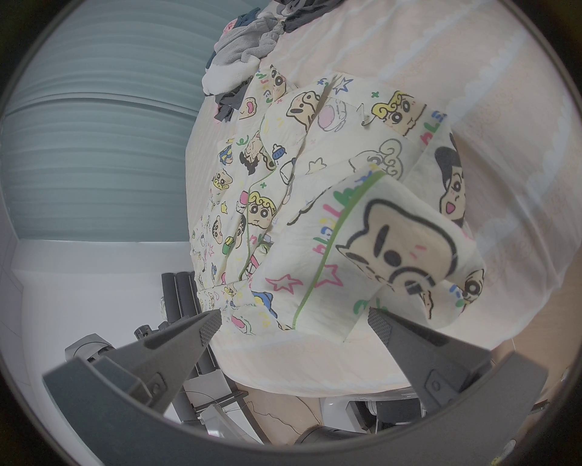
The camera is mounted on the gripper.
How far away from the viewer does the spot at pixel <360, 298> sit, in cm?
In camera coordinates, the spot at pixel <360, 298> has a depth of 9.3 centimeters.
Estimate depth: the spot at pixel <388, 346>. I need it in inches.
The spot at pixel <388, 346> appears at a camera distance of 2.5 inches.
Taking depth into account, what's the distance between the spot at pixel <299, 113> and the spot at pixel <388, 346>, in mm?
In the real scene, the spot at pixel <299, 113> and the spot at pixel <388, 346> are separated by 205 millimeters, point to point.
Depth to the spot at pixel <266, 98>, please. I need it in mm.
The distance from the camera to the spot at pixel <266, 98> is 164 millimeters.
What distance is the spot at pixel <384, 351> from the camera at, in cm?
The distance from the camera to the spot at pixel <384, 351> is 9.1 centimeters.
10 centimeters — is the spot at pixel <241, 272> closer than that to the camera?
no
